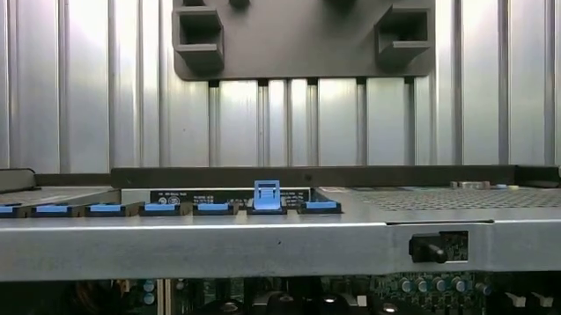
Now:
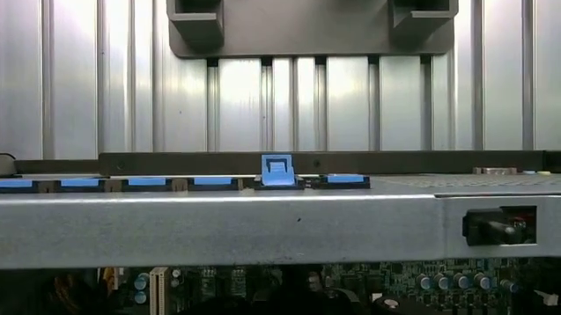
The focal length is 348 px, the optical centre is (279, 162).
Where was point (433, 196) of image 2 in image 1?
[385, 224]
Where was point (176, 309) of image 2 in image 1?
[181, 309]
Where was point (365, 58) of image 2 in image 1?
[353, 79]
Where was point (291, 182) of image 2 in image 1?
[278, 207]
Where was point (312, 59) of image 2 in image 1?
[304, 80]
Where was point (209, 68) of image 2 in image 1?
[210, 88]
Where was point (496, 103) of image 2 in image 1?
[474, 121]
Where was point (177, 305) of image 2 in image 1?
[182, 306]
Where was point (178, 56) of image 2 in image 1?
[182, 79]
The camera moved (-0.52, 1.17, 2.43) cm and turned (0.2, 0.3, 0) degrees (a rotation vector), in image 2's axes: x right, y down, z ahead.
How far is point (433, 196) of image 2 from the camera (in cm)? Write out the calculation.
Match in image 1: (385, 224)
Lens distortion: small
Without the rotation = (385, 224) rotated by (-0.2, -0.3, 0) degrees = (383, 225)
Shift in x = 383 - 433 = -50 px
Pixels from centre = 383 - 279 = 104 px
Depth = (focal length * move right - pixels from centre * move ahead) / shift = (348 * (-0.52) - 104 * 2.43) / (-50) = (-180.96 - 252.72) / (-50) = -433.68 / (-50) = 8.7 cm
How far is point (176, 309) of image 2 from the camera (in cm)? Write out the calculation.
Match in image 1: (181, 309)
Lens distortion: small
Without the rotation = (181, 309) rotated by (-0.2, -0.3, 0) degrees = (179, 311)
Shift in x = 179 - 176 = 3 px, too small to triangulate
Estimated depth ~ 23.2 cm
